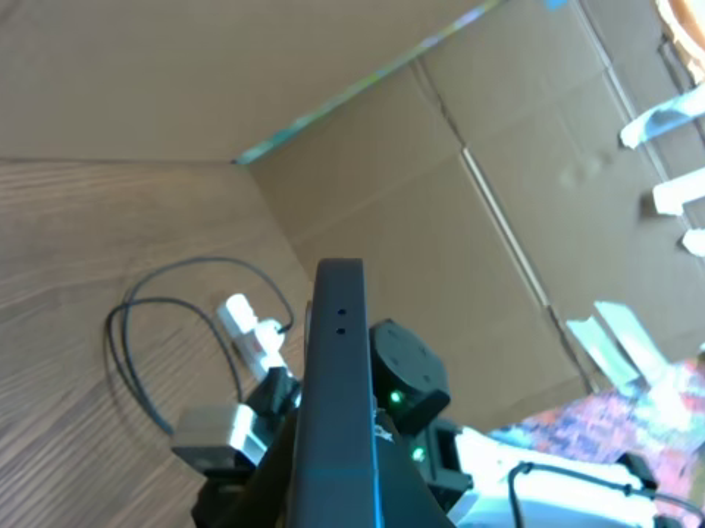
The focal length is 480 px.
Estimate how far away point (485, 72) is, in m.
0.952
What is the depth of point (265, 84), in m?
0.736
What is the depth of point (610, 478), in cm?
40.9
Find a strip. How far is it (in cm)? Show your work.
Pixel: (635, 342)
Edges: (608, 302), (661, 378)
Size in the image = sqrt((661 - 608)^2 + (378 - 302)^2) = 93 px
Actual size ≈ 19.3 cm
Depth = focal length * actual size / size in the image = 480 * 19.3 / 93 = 99.6 cm
